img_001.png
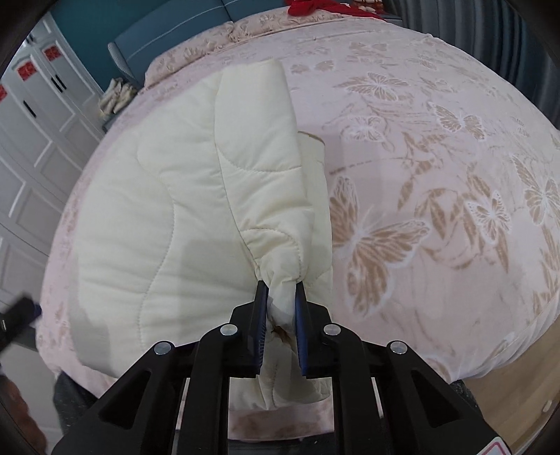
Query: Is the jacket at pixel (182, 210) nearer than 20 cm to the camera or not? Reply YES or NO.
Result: YES
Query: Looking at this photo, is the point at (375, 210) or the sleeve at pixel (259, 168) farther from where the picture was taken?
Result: the point at (375, 210)
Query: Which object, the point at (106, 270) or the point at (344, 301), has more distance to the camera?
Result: the point at (344, 301)
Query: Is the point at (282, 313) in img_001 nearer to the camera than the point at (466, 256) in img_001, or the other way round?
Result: the point at (282, 313) in img_001
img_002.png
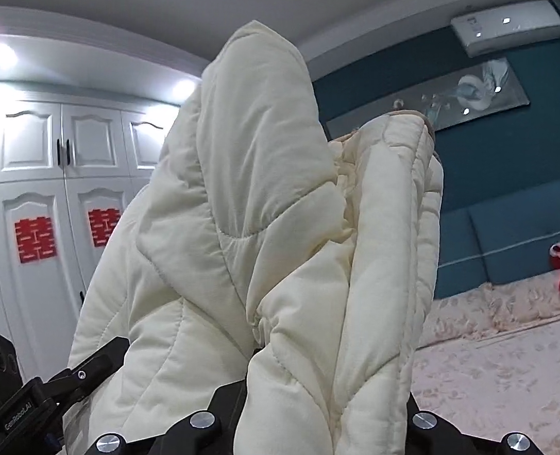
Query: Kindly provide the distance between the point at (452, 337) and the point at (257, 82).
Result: 161.0 cm
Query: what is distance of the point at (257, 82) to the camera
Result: 13.4 cm
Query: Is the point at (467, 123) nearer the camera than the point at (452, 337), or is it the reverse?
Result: the point at (452, 337)
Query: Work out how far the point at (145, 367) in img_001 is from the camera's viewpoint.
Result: 4.9 cm
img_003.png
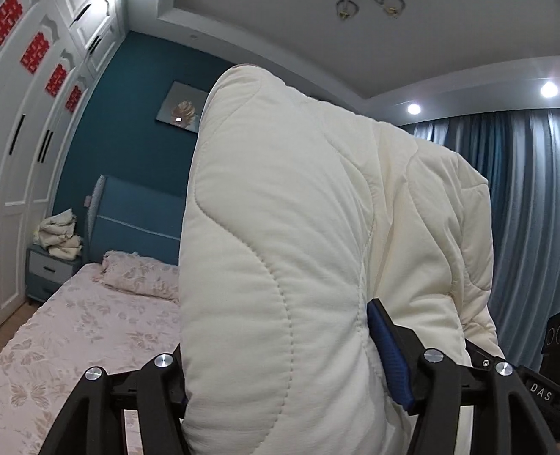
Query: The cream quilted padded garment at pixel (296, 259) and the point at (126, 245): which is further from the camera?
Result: the point at (126, 245)
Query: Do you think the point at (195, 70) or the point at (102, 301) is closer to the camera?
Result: the point at (102, 301)
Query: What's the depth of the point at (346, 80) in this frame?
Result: 204.5 cm
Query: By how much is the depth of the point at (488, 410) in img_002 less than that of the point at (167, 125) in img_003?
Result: 121.3 cm
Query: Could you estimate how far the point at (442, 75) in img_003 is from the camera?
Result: 140.8 cm
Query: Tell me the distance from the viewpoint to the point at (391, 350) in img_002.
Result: 8.0 cm
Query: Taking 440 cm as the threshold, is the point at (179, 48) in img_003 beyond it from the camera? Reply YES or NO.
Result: NO
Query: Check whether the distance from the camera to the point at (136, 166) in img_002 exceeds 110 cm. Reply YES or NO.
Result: YES
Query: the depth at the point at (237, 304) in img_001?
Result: 12.2 cm
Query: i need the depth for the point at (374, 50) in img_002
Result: 209.3 cm
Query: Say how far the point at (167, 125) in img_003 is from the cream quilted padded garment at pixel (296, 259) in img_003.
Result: 221.2 cm
